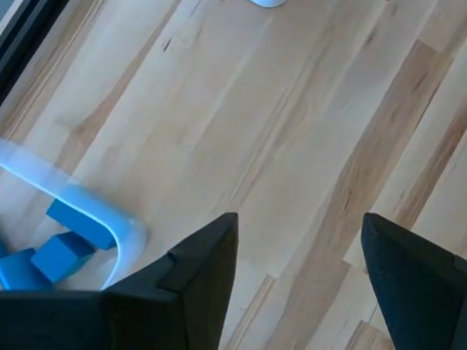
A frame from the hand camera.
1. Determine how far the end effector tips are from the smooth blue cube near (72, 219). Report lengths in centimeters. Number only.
25.5
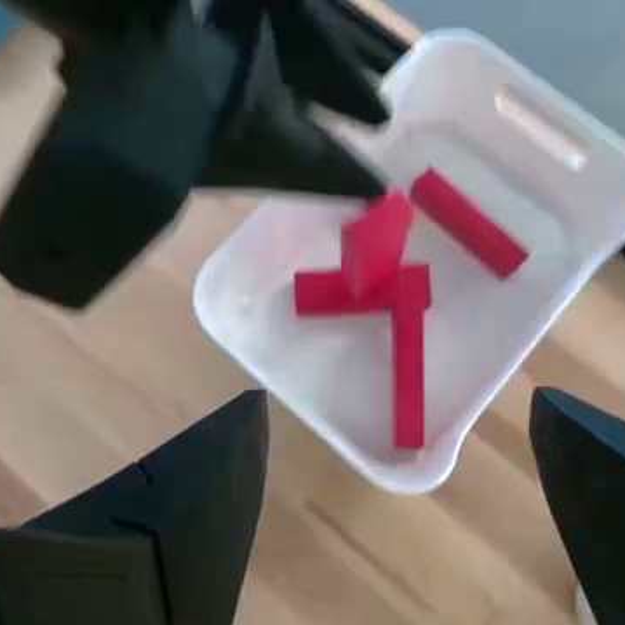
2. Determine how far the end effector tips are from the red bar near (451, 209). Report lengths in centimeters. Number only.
23.5
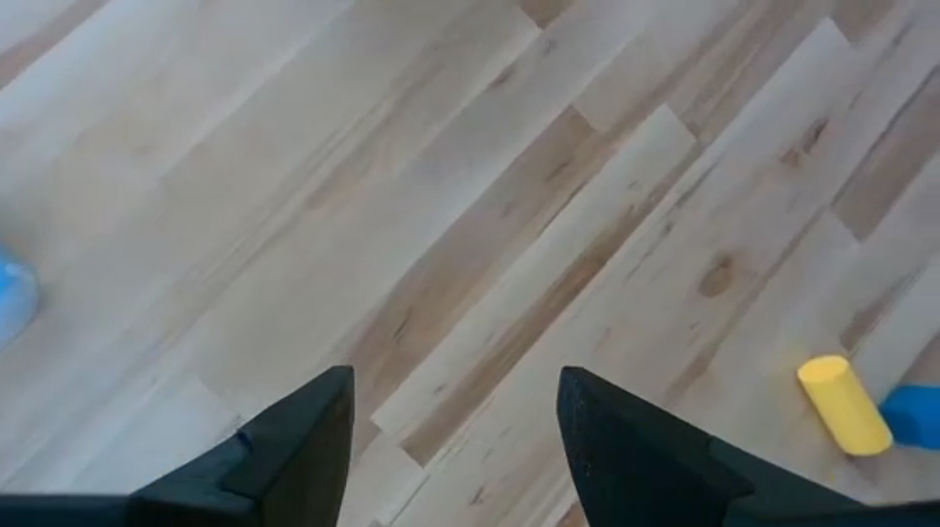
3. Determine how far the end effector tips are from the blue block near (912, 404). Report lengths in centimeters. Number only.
41.0
